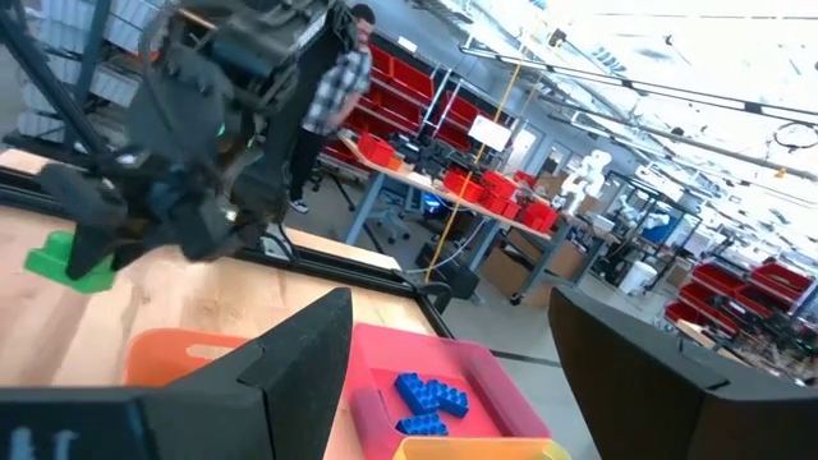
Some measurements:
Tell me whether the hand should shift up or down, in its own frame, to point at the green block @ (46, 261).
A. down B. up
A. down
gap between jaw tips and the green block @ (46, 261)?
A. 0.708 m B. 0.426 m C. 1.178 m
B. 0.426 m
